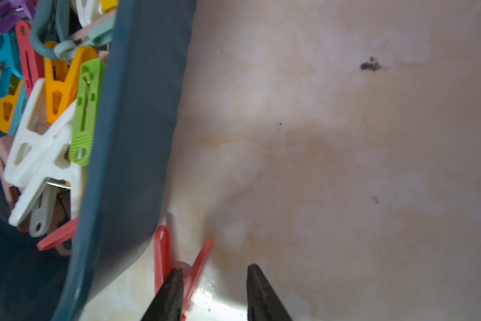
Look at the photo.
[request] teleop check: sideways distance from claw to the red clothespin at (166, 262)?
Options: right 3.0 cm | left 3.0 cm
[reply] left 3.0 cm
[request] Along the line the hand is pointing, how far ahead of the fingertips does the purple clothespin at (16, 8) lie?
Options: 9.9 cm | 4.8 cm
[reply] 9.9 cm
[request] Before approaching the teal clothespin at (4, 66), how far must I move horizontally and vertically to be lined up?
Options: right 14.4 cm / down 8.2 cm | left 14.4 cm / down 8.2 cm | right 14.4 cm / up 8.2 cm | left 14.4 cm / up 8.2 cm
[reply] left 14.4 cm / up 8.2 cm
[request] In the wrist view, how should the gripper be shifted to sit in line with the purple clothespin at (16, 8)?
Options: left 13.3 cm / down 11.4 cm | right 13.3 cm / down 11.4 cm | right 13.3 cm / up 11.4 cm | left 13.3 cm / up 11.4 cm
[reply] left 13.3 cm / up 11.4 cm
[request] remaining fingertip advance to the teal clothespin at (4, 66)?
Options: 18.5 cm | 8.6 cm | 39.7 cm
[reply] 8.6 cm
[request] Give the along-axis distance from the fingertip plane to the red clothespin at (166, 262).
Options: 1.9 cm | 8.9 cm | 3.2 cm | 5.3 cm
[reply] 1.9 cm
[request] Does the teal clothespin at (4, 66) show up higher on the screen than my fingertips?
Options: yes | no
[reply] yes
